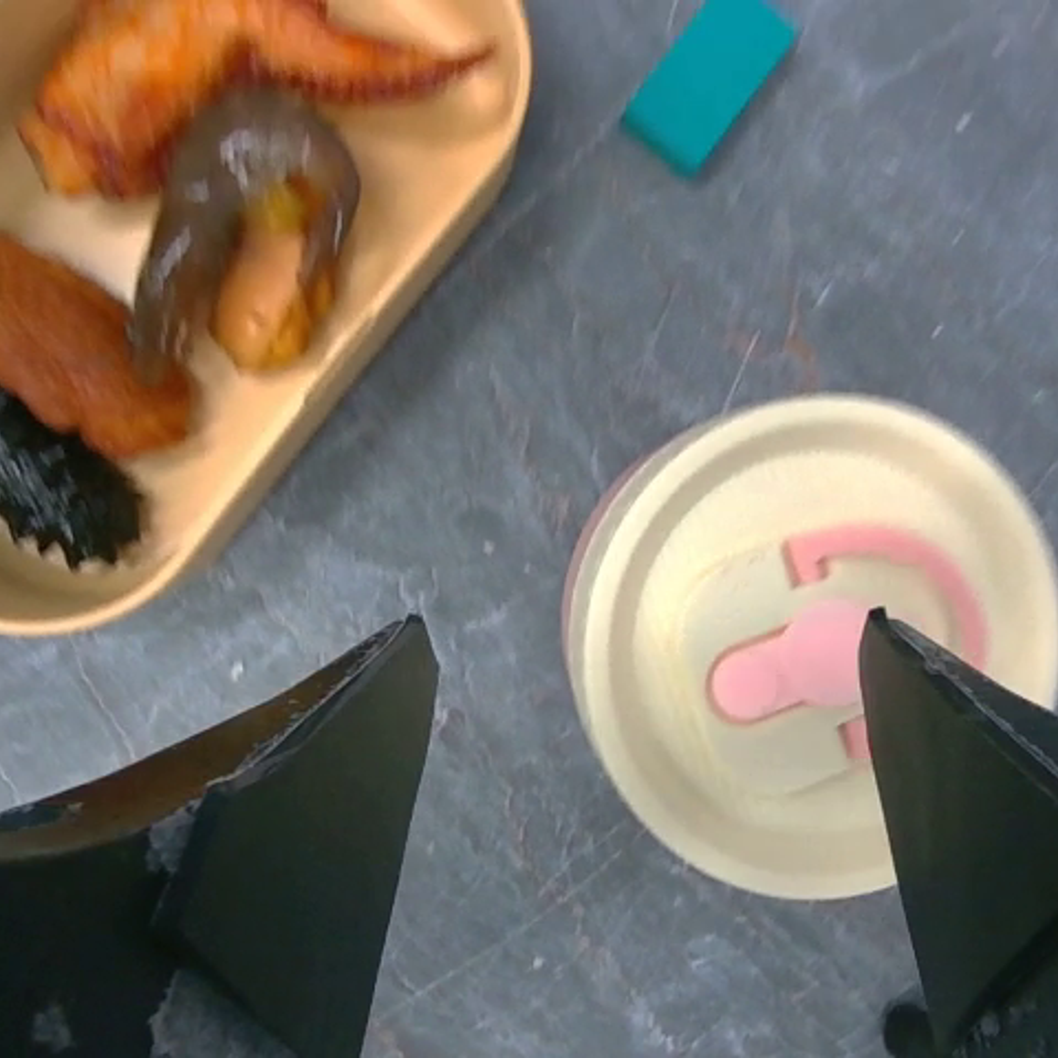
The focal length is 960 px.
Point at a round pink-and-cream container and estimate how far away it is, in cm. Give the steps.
Location: (821, 508)
Edge pixels: (635, 815), (971, 442)
Apparent size = sqrt((971 - 635)^2 + (815 - 442)^2) = 502 px
Real size ≈ 11.3 cm
Distance = focal length * real size / apparent size = 960 * 11.3 / 502 = 21.6 cm
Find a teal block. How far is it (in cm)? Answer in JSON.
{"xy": [728, 49], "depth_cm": 25.8}
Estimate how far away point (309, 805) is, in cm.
9.5
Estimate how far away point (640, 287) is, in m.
0.270
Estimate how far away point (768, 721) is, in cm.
21.6
